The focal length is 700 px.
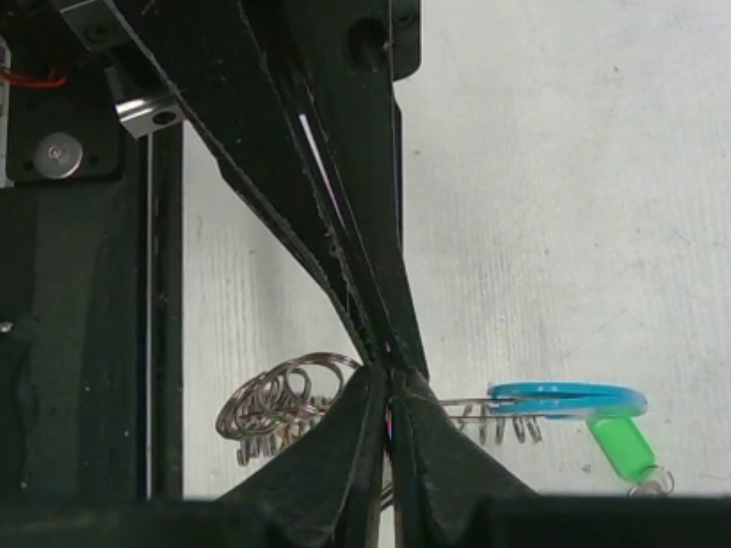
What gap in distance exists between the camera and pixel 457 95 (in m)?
0.431

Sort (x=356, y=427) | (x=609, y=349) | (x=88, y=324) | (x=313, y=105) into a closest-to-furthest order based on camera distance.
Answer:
(x=356, y=427) → (x=313, y=105) → (x=609, y=349) → (x=88, y=324)

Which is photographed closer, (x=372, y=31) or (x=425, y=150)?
(x=372, y=31)

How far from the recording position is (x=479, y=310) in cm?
39.7

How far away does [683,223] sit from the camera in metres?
0.400

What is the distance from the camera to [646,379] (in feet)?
1.244

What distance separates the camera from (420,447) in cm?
9.7

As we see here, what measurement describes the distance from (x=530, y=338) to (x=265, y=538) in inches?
14.37

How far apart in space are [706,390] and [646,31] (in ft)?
0.734

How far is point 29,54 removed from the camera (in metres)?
0.426

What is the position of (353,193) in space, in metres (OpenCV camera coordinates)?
(-0.002, -0.016, 0.137)

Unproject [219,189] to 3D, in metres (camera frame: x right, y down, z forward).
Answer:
(-0.087, -0.050, 0.428)

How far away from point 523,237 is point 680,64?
14.9 centimetres

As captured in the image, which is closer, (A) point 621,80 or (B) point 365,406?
(B) point 365,406

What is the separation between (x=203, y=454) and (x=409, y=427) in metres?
0.308

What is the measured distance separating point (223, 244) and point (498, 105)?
186 mm

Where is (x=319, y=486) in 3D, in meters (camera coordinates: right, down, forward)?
(-0.005, 0.025, 0.083)

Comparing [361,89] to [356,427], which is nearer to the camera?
[356,427]

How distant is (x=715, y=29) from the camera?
42.9 cm

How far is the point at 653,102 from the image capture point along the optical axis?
420 mm

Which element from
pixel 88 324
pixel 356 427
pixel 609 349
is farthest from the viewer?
pixel 88 324

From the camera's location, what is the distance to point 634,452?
1.205 feet

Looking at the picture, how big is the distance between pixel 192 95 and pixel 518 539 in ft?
0.345
